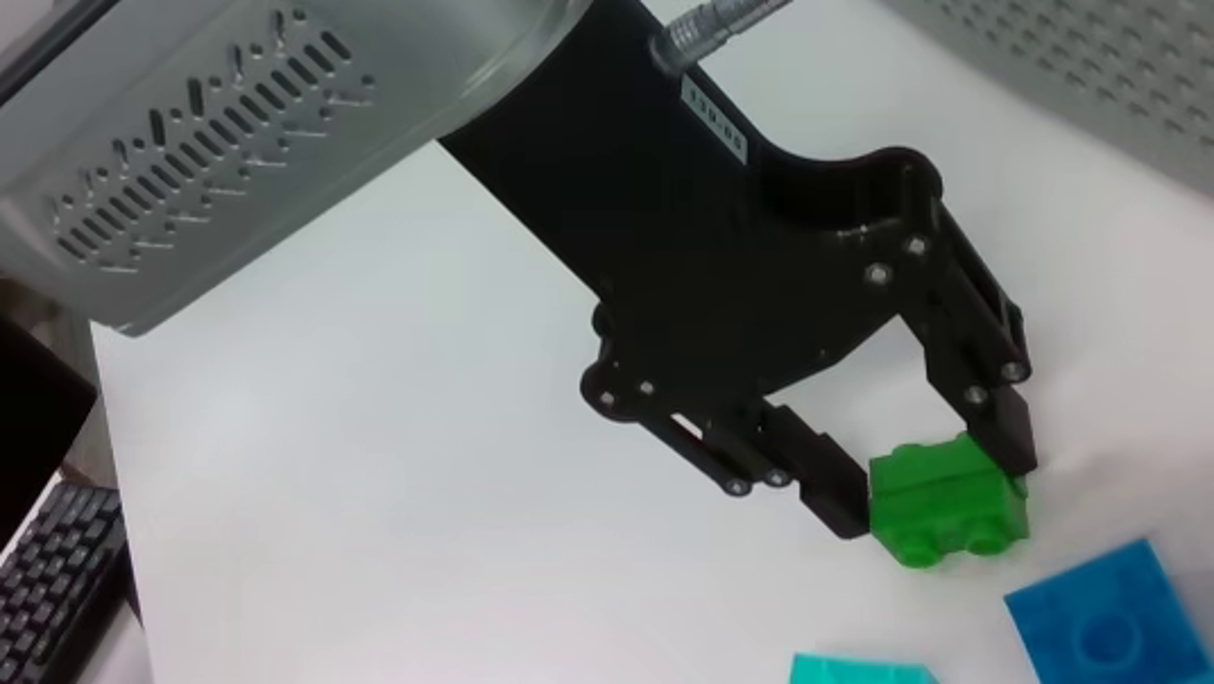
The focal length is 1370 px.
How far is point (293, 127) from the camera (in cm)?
19.5
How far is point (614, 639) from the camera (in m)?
0.352
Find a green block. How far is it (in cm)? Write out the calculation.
Pixel: (945, 501)
Edge pixels: (874, 513), (1023, 486)
Span in pixels = sqrt((1023 - 874)^2 + (513 - 486)^2) = 151 px
True span: about 3.2 cm
Depth = focal length * true span / span in pixels = 1370 * 3.2 / 151 = 29.0 cm
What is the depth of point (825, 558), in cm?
33.1
